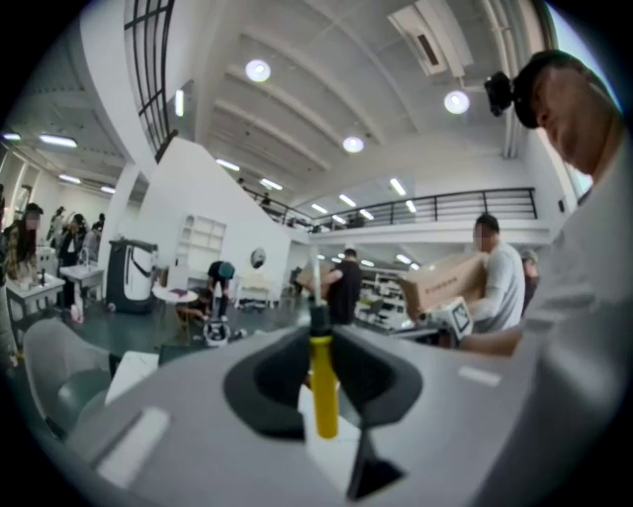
I'd like the distance from the camera to the spot at pixel 296,248. Answer in feet.
24.4 feet
Which of the spot at pixel 269,182 and the spot at pixel 205,165 is at the front, depth-wise?
the spot at pixel 205,165
what is the distance from camera to the spot at pixel 284,150 minus the distance to the spot at pixel 316,121
Answer in feet.
5.2 feet
